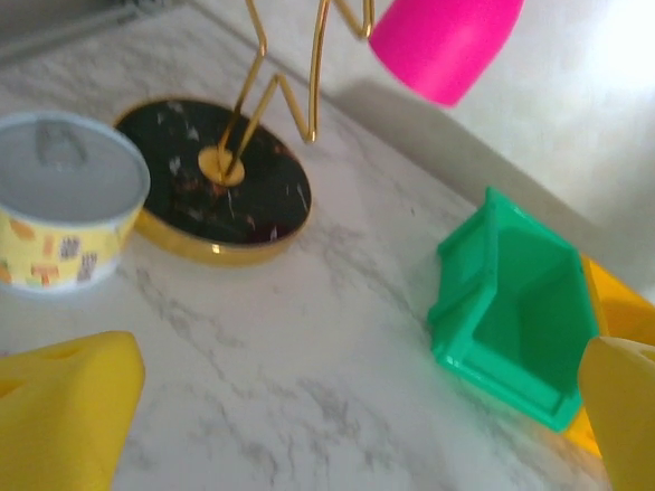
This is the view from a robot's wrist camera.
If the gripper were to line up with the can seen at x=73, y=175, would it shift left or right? left
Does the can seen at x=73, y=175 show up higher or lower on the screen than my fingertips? higher
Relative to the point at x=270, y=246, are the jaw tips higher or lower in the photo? lower
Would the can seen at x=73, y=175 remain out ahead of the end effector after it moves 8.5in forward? no
